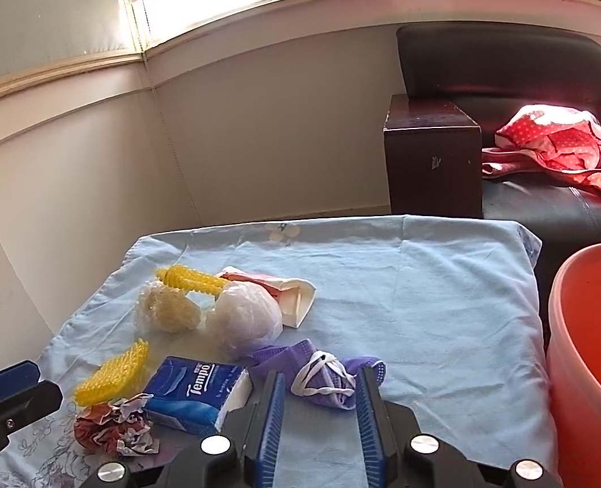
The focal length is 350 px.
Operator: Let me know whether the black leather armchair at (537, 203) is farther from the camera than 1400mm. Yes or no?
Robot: no
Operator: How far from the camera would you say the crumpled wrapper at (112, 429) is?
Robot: Roughly 199mm.
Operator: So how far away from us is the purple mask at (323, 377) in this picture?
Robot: It's 216mm away.
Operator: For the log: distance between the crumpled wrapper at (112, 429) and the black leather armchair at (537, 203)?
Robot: Looks like 811mm.
